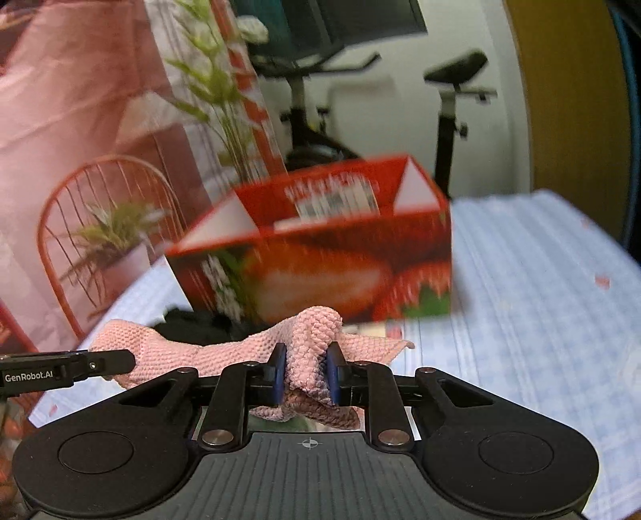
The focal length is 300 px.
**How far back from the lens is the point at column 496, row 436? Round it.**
Approximately 5 centimetres.

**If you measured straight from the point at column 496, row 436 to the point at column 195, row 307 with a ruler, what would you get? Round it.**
I'd say 36 centimetres.

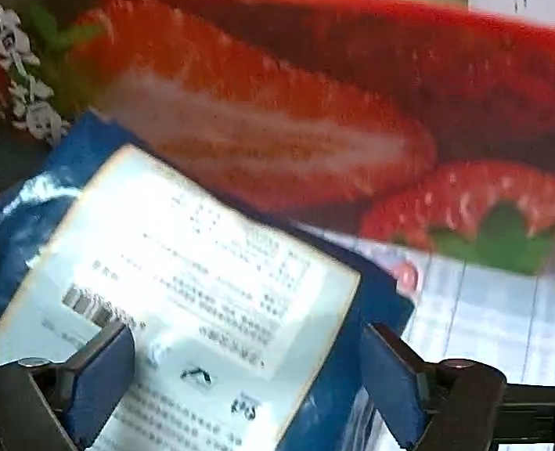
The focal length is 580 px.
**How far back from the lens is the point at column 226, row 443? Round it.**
Approximately 14 centimetres.

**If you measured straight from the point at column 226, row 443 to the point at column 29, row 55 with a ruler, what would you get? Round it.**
I'd say 19 centimetres.

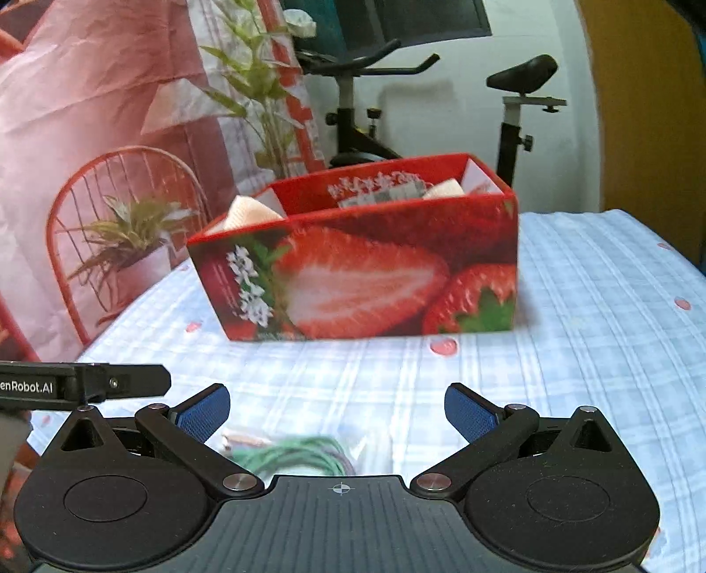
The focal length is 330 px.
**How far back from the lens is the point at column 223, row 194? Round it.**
Approximately 79 centimetres.

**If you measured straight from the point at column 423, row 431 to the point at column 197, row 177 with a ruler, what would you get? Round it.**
I'd say 76 centimetres.

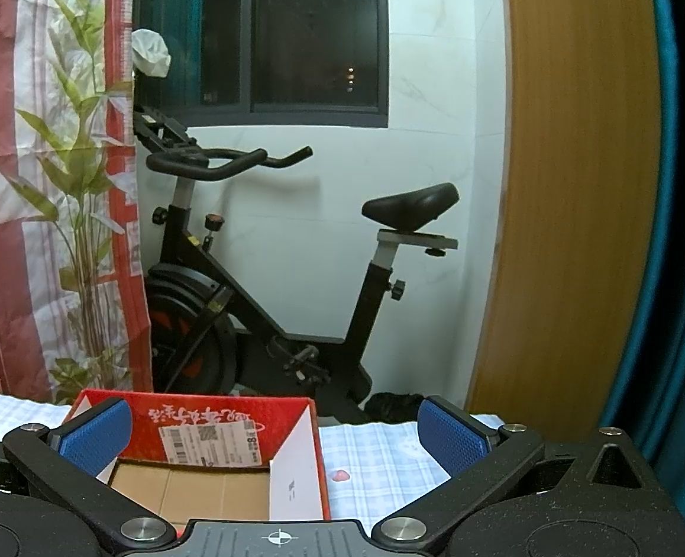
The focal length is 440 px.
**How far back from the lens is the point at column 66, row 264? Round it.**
Approximately 84 centimetres.

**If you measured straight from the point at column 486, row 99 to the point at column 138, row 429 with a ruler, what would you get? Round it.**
I'd say 111 centimetres.

